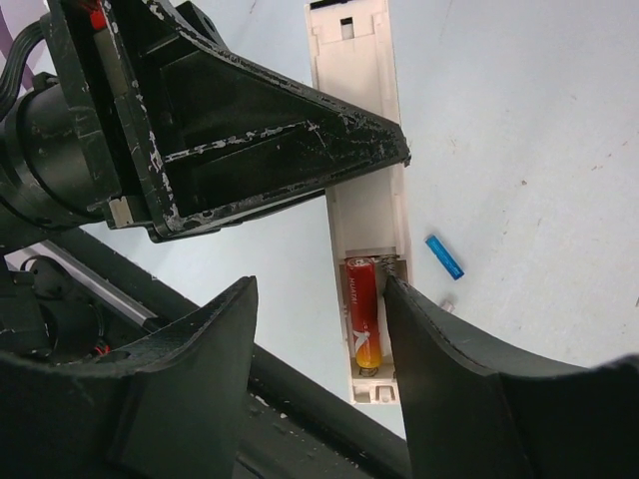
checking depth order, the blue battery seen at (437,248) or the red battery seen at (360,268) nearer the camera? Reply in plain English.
Of the blue battery seen at (437,248) and the red battery seen at (360,268), nearest the camera position is the red battery.

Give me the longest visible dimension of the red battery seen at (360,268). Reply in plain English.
The object referred to as the red battery seen at (360,268) is roughly 4.4 centimeters long.

